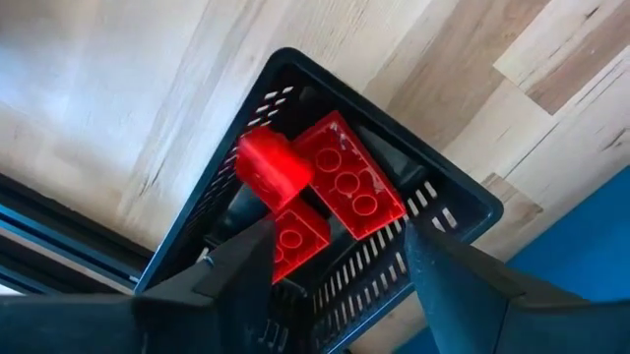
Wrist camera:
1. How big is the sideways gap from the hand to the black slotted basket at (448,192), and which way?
2.2 inches right
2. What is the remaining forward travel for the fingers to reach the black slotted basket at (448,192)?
2.0 inches
